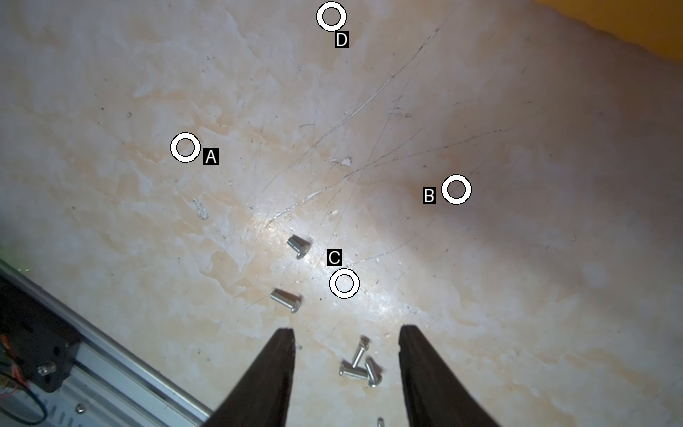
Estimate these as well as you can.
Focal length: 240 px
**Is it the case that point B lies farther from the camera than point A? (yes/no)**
no

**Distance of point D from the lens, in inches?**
It's about 5.9 inches away.

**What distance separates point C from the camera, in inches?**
Close to 7.0 inches.

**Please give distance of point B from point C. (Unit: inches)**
Estimated: 3.9 inches.

